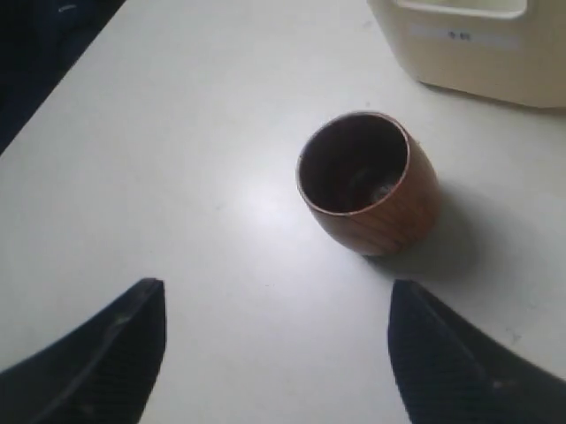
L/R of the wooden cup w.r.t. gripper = right
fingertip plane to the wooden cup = 17.8 centimetres
